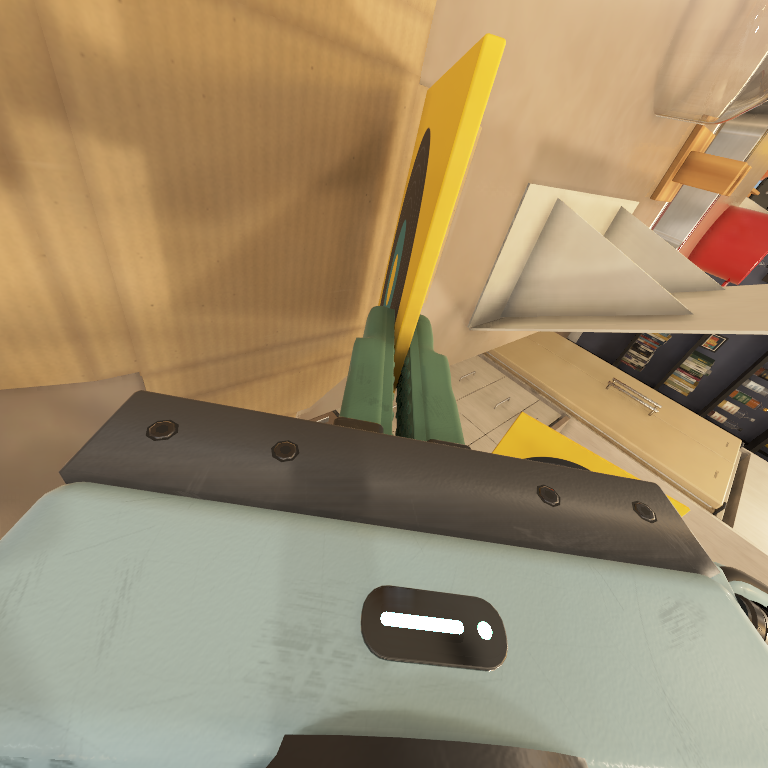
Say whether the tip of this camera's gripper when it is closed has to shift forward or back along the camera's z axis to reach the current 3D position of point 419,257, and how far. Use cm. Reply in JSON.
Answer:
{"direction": "back", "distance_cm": 4.7}

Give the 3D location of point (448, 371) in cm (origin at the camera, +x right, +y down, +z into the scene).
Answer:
(2.2, -0.4, 11.5)

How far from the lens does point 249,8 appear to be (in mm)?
159

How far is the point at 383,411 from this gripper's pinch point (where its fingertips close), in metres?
0.066

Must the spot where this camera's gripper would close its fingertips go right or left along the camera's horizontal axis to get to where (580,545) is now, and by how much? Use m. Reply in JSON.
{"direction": "right", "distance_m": 0.028}

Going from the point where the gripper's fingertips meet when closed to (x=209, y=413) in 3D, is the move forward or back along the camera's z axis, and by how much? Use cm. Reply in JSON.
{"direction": "back", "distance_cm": 8.8}

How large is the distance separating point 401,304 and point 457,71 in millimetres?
70

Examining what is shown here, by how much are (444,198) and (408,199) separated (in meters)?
0.116

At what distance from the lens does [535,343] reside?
2767mm

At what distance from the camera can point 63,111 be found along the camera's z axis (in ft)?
0.469

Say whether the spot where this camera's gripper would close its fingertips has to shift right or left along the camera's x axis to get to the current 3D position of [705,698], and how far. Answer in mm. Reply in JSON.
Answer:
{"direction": "right", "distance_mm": 36}

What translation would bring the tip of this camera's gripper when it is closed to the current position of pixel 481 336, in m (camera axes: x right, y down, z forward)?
(0.154, -0.054, 0.402)

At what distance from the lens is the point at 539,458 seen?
39.0 cm

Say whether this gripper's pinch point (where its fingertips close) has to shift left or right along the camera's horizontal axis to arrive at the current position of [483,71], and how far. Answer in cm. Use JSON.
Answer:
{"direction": "right", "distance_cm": 1.7}

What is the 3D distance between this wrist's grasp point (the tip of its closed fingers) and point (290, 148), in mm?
146

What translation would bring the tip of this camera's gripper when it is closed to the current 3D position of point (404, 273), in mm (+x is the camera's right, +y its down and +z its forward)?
(3, -21, -13)

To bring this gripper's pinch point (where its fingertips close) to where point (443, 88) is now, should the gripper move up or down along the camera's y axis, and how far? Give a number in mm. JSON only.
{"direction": "up", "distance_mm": 88}

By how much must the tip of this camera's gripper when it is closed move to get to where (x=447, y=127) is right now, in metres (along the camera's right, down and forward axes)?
(0.013, -0.051, -0.052)

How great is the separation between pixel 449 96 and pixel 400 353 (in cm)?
8.3

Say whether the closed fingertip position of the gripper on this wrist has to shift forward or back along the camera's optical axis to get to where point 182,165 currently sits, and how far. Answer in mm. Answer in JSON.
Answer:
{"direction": "forward", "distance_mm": 27}
